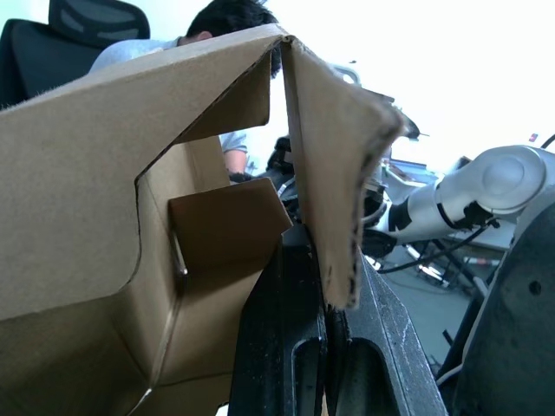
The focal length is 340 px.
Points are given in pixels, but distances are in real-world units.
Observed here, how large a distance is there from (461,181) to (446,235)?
0.07 meters

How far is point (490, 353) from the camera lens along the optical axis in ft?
0.97

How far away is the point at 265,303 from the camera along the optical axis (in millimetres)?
67

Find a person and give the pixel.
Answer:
(230,17)

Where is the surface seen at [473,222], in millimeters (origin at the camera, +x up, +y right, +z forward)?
(-15, 195, 340)

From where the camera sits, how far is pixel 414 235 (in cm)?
39.5

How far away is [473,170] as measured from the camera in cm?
32.6

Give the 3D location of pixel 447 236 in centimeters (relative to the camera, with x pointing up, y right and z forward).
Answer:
(-3.1, 18.4, 37.4)

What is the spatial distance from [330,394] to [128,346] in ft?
0.19

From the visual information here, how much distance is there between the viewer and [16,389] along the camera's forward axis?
0.07 m

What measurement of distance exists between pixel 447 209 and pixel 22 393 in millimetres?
365

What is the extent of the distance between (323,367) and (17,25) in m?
1.26

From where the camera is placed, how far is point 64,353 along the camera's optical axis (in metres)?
0.08

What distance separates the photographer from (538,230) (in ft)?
0.87

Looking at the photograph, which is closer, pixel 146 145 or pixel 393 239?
pixel 146 145

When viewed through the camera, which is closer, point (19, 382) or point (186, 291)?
point (19, 382)

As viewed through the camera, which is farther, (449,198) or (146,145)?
(449,198)

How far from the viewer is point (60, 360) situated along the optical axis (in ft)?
0.25
